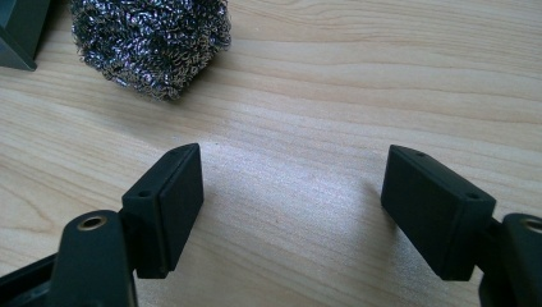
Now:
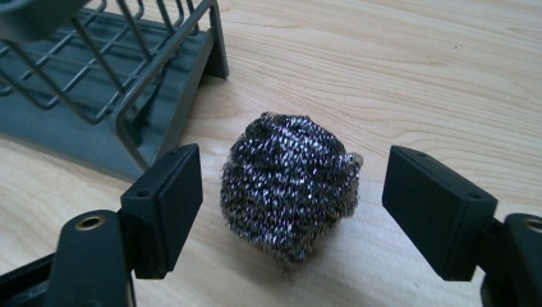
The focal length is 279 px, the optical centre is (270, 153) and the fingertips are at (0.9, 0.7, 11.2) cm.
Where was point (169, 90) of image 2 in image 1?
out of view
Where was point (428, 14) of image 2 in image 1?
out of view
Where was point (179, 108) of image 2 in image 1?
out of view
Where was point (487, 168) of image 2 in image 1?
[379, 21]
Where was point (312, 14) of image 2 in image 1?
out of view
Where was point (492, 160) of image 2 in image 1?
[384, 15]
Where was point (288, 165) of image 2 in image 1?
out of view
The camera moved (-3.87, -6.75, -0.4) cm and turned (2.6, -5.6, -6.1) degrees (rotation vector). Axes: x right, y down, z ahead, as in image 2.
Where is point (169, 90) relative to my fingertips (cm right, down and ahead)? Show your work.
In image 1: out of view, so can't triangulate
Depth ≈ 15.1 cm
Right of the camera = (x - centre x) · depth / focal length = (169 - 270) · 15.1 / 279 = -5.5 cm
Down from the camera = (y - centre y) · depth / focal length = (90 - 153) · 15.1 / 279 = -3.4 cm
Offset = (right, down, depth) - fingertips = (-5.5, -3.4, 15.1) - (0.9, 0.7, 11.2) = (-6.4, -4.1, 3.9) cm
Is that point where the fingertips would close? no
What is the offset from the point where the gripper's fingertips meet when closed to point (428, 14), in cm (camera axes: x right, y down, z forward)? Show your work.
In image 1: out of view, so can't triangulate
Depth ≈ 22.9 cm
Right of the camera ≈ 13.2 cm
Down from the camera ≈ -11.5 cm
Offset = (right, down, depth) - fingertips = (13.2, -11.5, 22.9) - (0.9, 0.7, 11.2) = (12.3, -12.2, 11.7) cm
Is that point where the fingertips would close? no
